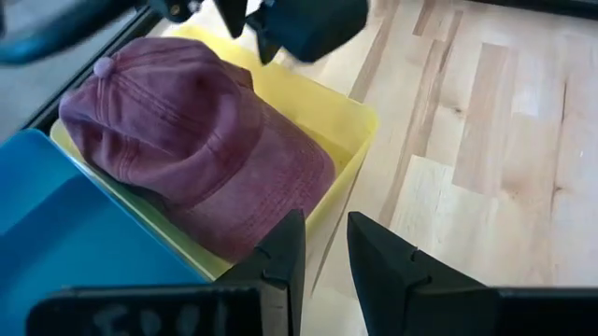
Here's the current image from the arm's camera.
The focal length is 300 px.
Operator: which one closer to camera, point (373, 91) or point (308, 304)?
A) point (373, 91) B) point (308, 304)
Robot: B
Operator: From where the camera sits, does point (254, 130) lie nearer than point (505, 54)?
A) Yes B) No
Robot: A
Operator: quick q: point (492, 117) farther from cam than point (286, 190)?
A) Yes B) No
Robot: A
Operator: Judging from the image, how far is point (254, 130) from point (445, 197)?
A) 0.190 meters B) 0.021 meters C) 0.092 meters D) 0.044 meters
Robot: A
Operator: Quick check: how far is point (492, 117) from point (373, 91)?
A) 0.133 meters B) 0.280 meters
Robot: A
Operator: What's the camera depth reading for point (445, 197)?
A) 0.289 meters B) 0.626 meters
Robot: A
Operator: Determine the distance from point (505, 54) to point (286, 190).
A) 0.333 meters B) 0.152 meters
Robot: A
